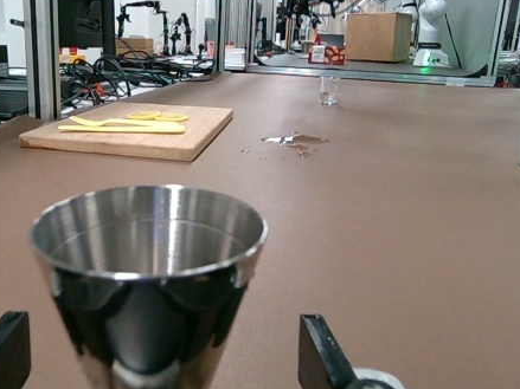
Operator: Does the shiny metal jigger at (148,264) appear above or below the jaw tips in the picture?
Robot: above
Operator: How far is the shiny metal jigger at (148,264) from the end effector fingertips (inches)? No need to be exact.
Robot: 1 in
